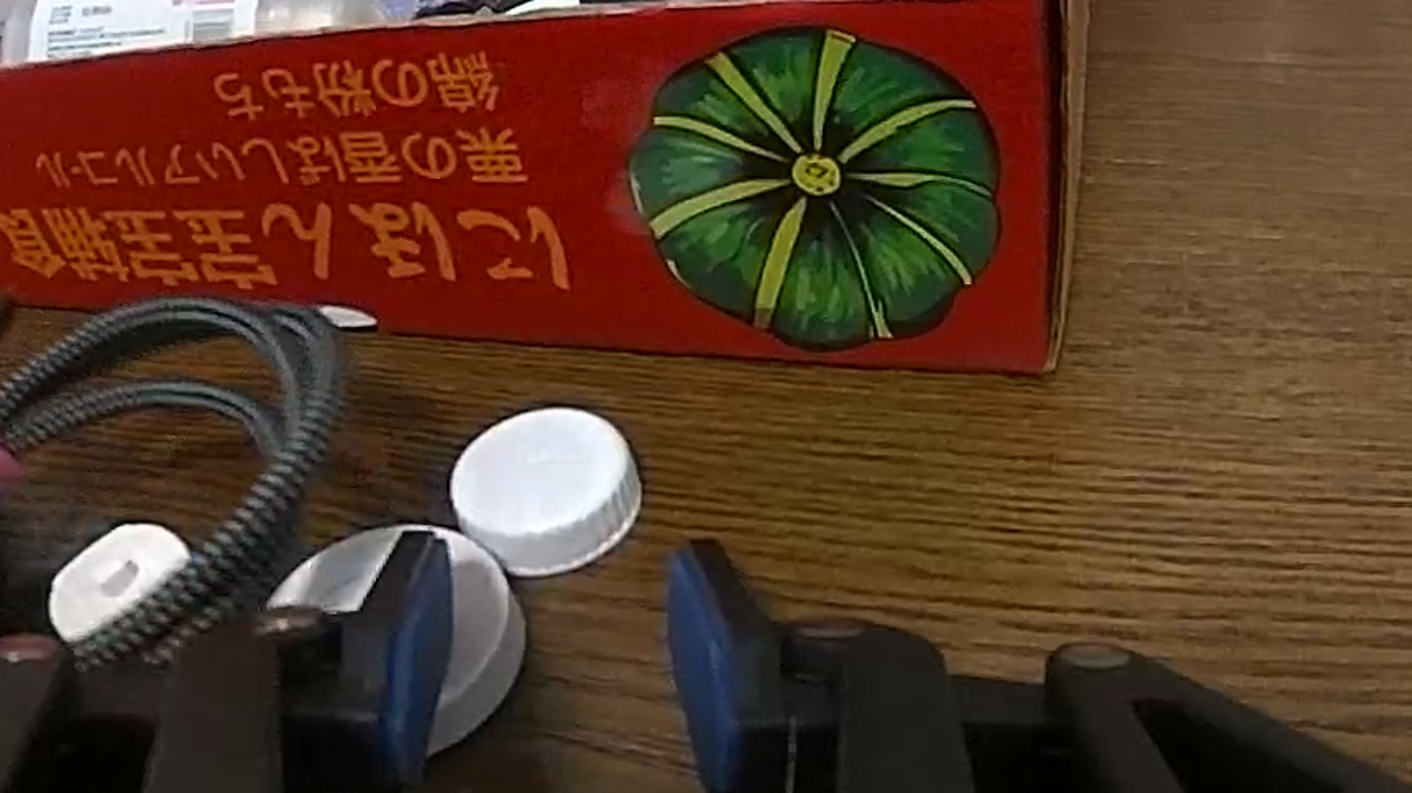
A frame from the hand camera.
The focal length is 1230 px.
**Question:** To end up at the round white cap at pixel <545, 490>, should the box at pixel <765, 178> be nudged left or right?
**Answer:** left

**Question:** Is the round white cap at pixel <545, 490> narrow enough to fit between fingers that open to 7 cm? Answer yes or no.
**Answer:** yes

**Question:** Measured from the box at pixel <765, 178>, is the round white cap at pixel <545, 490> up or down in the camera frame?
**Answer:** down

